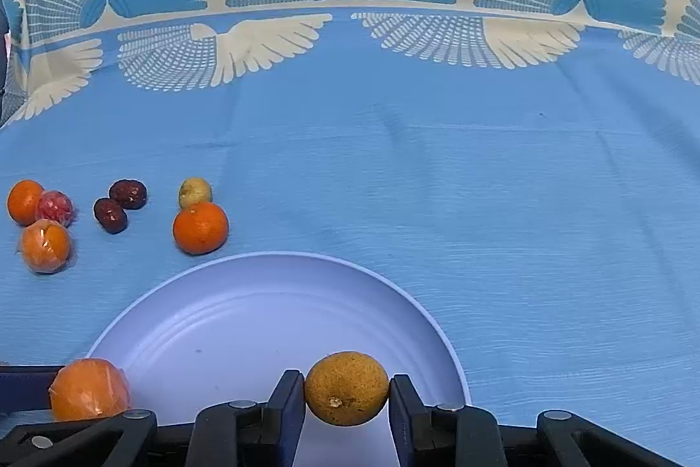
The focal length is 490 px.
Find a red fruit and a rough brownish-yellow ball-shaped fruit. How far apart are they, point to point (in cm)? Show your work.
Red fruit: at (54, 206), depth ≈ 32.8 cm
Rough brownish-yellow ball-shaped fruit: at (346, 387), depth ≈ 13.6 cm
Offset in the image plane ≈ 24.3 cm
Depth offset = 32.8 − 13.6 = 19.2 cm
Straight-line distance = √(offset in the image plane² + depth offset²) = √(24.3² + 19.2²) = 31.0 cm
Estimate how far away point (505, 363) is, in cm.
23.8
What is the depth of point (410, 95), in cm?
40.9
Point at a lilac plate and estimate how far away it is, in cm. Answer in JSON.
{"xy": [216, 335], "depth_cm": 26.1}
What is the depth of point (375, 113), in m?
0.394
